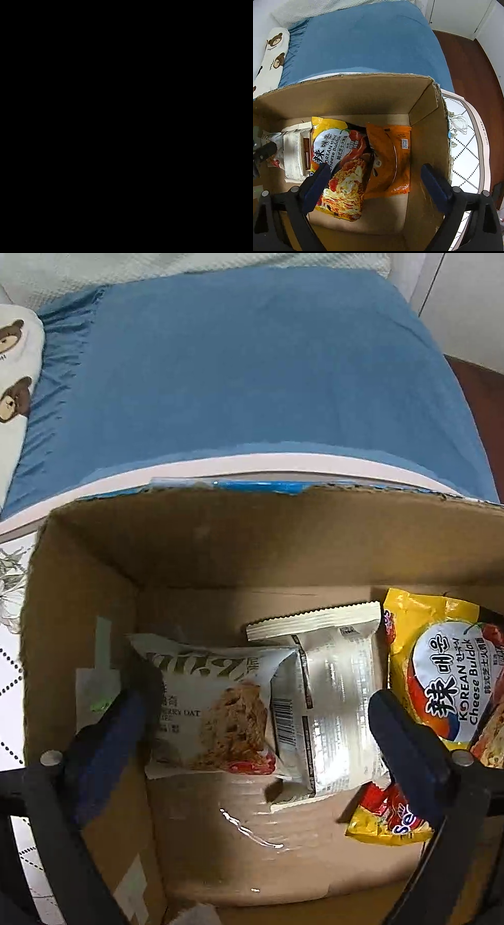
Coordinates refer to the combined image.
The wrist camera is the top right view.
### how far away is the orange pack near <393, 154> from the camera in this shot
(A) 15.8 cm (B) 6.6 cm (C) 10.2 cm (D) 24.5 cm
A

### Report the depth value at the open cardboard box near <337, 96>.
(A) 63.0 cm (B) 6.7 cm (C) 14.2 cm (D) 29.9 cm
C

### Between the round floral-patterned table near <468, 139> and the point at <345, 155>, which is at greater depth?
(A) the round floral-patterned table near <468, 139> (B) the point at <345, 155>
A

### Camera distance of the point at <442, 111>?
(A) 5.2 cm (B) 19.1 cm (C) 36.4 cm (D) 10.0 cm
D

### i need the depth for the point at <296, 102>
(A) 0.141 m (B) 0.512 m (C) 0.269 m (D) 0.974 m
A

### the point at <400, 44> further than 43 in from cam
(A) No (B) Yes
A

